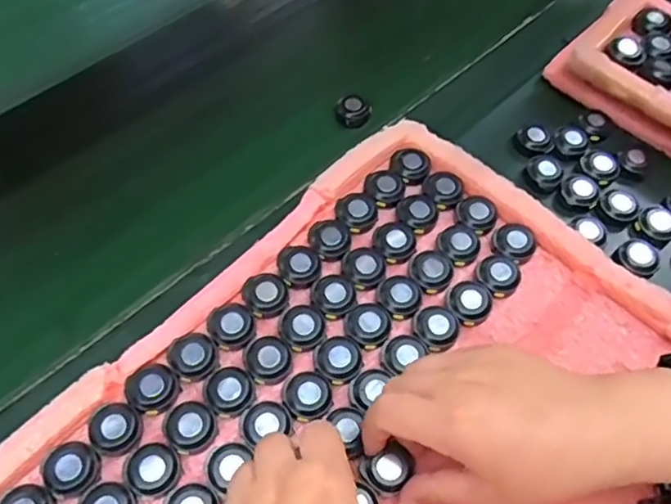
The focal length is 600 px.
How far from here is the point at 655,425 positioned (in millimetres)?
282

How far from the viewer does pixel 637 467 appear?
286 millimetres

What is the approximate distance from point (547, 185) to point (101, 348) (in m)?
0.35

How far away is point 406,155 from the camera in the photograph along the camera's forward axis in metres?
0.46

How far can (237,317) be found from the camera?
0.39 meters

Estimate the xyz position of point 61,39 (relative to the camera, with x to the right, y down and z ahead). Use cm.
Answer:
(-28.7, -22.3, 63.2)

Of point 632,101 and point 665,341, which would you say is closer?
point 665,341

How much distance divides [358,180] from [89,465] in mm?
261

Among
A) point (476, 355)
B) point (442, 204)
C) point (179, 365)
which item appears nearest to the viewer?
point (476, 355)

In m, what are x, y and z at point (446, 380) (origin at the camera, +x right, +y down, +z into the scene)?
(0.058, 0.068, 0.315)

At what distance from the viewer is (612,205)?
1.543 ft

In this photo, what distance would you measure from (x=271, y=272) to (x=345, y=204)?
0.08 meters

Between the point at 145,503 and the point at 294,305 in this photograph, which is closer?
the point at 145,503

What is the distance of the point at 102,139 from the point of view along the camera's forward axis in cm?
56.7

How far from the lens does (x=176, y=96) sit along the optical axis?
1.955 ft

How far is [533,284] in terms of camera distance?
1.395ft

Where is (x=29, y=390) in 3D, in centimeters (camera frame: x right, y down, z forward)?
(-20.0, 9.1, 39.4)

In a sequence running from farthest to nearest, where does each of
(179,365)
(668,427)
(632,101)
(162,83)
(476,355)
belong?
(162,83) → (632,101) → (179,365) → (476,355) → (668,427)

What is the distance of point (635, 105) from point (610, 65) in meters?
0.04

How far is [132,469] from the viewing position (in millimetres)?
340

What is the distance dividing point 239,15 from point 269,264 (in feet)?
1.12

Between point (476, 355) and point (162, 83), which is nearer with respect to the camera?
point (476, 355)

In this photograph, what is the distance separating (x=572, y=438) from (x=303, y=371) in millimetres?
163
